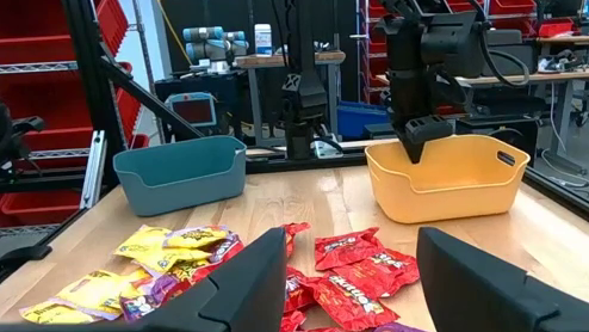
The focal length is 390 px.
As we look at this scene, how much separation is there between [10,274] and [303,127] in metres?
0.495

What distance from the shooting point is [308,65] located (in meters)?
0.696

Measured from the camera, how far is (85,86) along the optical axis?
0.728 metres

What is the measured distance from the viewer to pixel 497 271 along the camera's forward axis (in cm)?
7.4

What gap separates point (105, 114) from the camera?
746 mm

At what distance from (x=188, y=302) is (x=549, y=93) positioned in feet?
10.798

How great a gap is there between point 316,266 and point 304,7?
17.66 inches

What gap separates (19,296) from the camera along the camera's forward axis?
0.423 metres

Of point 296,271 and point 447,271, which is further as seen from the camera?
point 296,271

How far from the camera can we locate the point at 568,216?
1.596 feet

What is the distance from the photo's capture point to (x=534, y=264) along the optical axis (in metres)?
0.393

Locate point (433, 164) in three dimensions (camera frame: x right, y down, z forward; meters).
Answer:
(0.217, -0.003, 0.592)

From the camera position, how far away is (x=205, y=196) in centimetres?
62.8

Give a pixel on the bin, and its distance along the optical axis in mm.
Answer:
(446, 178), 599 mm

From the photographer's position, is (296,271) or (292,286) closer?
(292,286)

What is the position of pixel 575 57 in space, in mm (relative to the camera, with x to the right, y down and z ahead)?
(1942, -748, 2559)

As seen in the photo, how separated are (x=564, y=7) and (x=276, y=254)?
3.815 meters

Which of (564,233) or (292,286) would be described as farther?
(564,233)
